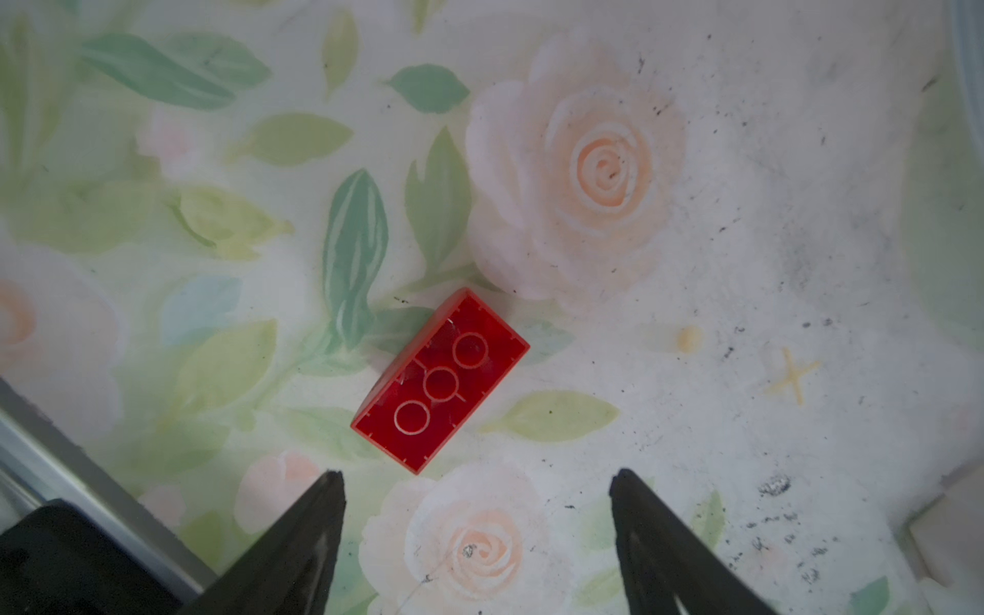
### What horizontal-and-vertical displacement aligns the gripper with the red brick at (441, 381)? (in cm) Leave out the unit. Positive means right and up.
(-1.5, +0.7)

### Quick one: depth of the red brick at (441, 381)? (in cm) Leave out the unit.
12.5

### What is the forward (approach-axis) distance from the jaw tips to the metal rail at (80, 463)? (in cm) Leave out the unit.
3.2

### which way to nudge the arm for the metal rail at (80, 463), left or right
left

